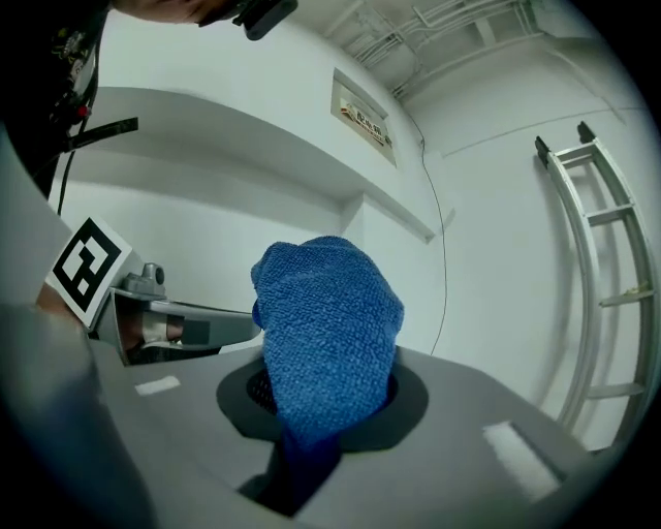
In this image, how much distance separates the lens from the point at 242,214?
366mm

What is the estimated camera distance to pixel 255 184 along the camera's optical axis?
15.47 inches

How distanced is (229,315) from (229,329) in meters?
0.012

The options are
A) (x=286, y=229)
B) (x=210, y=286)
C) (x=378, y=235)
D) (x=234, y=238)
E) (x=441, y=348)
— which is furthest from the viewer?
(x=441, y=348)

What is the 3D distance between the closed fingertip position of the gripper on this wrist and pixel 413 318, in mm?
707

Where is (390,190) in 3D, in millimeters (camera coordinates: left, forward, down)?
(-226, 536, -264)

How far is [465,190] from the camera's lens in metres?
0.797

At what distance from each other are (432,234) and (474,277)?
0.369 meters

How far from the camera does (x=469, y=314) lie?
0.716 metres

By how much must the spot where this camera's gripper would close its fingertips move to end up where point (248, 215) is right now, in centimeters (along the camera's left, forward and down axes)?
(21.0, 26.9, -17.3)

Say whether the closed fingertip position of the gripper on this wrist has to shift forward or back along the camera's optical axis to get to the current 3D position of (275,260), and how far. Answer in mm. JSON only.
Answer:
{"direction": "back", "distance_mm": 30}

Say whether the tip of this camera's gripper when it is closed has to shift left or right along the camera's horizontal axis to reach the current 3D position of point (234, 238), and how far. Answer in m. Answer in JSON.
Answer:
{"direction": "left", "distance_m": 0.231}

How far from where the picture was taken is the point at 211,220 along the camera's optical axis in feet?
1.041

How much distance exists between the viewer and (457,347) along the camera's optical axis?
724 millimetres

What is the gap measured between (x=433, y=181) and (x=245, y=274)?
130.5cm

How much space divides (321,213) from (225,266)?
0.343m

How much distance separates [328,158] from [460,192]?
0.989m

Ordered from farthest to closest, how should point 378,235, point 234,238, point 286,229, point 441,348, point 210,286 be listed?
1. point 441,348
2. point 378,235
3. point 286,229
4. point 234,238
5. point 210,286

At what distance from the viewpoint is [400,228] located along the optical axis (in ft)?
2.143

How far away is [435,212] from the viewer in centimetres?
90.0

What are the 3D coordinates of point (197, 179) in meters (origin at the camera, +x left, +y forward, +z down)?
(0.336, 0.297, -0.207)

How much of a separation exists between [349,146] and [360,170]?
0.282 ft

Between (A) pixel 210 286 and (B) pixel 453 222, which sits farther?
(B) pixel 453 222

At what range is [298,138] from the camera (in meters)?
0.329

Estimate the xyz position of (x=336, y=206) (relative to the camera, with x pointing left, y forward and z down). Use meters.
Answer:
(-0.021, 0.572, -0.208)

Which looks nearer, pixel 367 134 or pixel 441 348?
pixel 367 134

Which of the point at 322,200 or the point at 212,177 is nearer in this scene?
the point at 212,177
